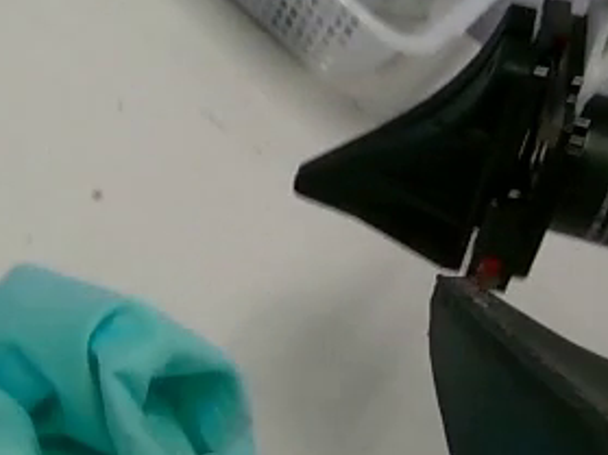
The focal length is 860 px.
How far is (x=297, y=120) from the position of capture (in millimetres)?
642

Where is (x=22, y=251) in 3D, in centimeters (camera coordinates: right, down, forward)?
(-16.8, 1.4, 49.8)

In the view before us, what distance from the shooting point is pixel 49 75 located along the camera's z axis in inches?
22.17

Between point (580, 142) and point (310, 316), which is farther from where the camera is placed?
point (310, 316)

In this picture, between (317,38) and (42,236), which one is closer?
(42,236)

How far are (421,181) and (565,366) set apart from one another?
0.253m

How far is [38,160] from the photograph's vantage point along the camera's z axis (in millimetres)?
529

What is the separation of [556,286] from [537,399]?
60.4 cm

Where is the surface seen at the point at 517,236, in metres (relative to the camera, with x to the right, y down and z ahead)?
(0.079, 0.003, 0.329)

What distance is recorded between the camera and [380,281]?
606 mm

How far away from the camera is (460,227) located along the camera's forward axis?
35.7 centimetres

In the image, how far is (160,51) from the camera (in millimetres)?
615

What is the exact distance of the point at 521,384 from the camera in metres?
0.106

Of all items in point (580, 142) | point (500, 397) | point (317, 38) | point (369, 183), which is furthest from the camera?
point (317, 38)

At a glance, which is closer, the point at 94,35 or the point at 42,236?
the point at 42,236

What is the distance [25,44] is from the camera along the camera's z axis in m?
0.565

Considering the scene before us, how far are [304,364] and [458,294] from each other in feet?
1.379

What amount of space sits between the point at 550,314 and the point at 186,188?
11.56 inches

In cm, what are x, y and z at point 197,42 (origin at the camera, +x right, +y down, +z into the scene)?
(-8.1, -13.9, 63.5)

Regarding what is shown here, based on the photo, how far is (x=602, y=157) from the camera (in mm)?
303

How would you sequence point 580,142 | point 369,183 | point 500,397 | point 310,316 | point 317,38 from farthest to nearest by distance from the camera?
point 317,38
point 310,316
point 369,183
point 580,142
point 500,397

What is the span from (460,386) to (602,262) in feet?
2.041

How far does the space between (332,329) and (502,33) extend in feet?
0.955
